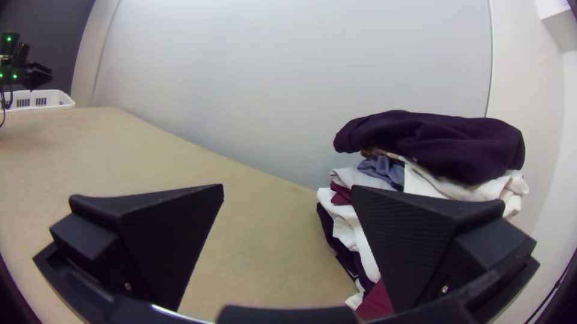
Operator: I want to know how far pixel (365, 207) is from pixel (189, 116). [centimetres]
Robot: 70.5cm
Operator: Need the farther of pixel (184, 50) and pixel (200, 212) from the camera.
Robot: pixel (184, 50)
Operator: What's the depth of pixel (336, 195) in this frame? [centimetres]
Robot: 31.8cm
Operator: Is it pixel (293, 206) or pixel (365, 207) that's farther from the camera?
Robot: pixel (293, 206)
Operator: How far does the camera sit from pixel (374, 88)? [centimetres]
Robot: 56.6cm
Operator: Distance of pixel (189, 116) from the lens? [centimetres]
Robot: 66.8cm
